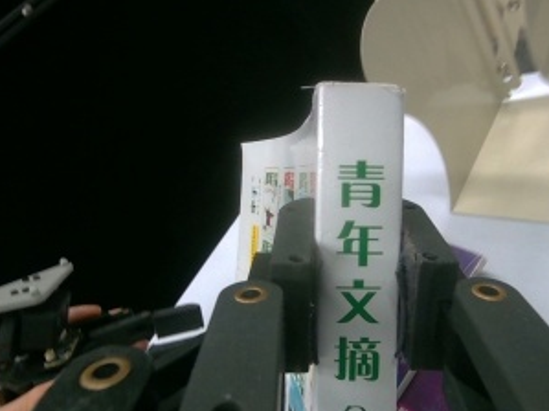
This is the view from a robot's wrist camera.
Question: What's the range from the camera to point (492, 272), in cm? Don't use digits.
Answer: twenty-seven centimetres

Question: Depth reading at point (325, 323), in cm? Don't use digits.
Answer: eight centimetres

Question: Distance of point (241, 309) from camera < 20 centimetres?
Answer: yes

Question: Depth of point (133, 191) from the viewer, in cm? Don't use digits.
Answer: one hundred twenty-five centimetres

